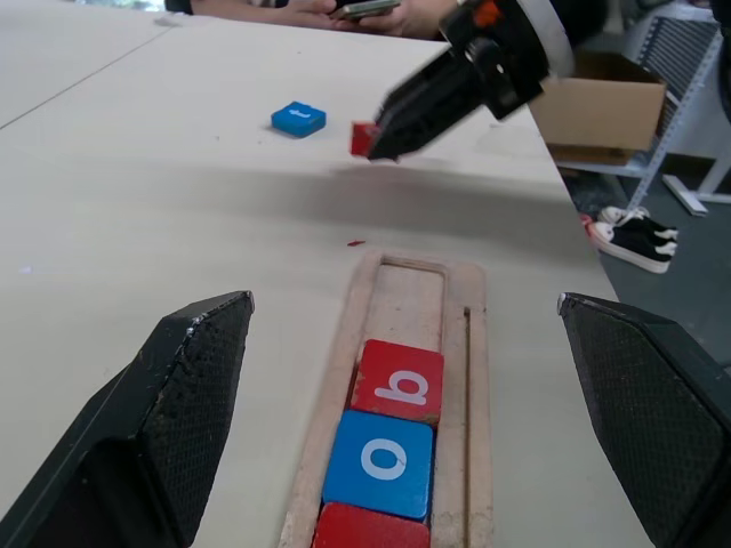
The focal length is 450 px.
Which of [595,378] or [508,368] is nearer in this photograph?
[595,378]

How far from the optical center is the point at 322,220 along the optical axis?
252 mm

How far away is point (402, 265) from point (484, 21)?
131 millimetres

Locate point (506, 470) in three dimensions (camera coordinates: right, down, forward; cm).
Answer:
(4.8, 6.6, 15.1)

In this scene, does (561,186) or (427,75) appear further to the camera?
(561,186)

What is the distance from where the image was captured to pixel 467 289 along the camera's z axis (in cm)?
21.5

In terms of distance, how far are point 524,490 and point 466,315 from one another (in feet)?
0.26

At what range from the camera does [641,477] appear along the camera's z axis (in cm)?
7.4

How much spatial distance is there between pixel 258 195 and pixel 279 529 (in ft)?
0.61

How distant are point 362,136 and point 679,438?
24.0 centimetres

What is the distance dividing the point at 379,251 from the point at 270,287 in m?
0.06

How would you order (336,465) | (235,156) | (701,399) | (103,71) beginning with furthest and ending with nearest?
(103,71) → (235,156) → (336,465) → (701,399)

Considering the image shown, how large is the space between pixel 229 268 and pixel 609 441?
0.575 ft

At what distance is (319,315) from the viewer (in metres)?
0.20

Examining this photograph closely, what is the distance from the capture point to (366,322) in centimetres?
19.5

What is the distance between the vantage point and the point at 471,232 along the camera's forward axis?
0.847ft

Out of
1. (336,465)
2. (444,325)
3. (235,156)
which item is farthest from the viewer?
(235,156)

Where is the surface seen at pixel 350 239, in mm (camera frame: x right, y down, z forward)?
(-8, -20, 242)

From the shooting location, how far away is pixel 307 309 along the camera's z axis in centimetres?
20.0

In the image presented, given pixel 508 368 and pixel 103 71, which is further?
pixel 103 71

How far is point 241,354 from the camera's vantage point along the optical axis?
98 mm

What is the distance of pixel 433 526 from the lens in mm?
132

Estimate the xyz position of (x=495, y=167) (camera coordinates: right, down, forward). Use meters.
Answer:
(0.094, -0.080, 0.325)
